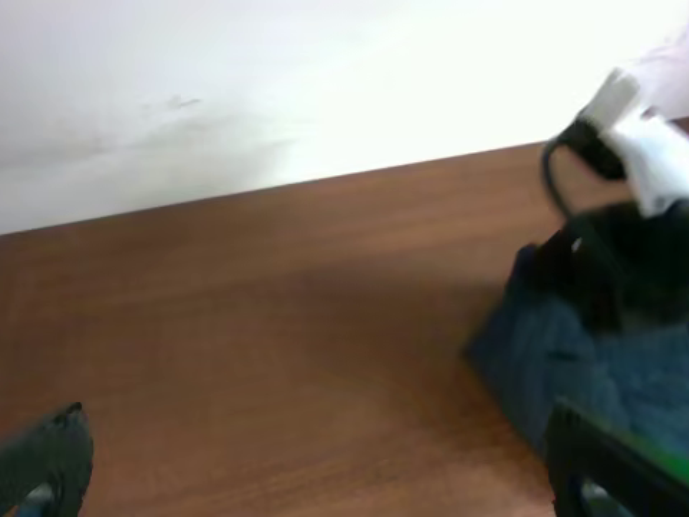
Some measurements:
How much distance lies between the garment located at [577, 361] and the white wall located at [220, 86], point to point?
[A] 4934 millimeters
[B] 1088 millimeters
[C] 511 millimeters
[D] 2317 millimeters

C

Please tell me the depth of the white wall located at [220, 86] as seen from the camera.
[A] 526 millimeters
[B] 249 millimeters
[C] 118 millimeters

A

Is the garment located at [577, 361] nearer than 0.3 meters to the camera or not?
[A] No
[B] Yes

A

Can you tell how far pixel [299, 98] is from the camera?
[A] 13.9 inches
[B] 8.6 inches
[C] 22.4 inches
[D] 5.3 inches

C

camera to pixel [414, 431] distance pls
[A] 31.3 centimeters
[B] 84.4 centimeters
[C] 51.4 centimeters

C

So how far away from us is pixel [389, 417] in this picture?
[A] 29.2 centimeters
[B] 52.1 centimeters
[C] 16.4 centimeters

B

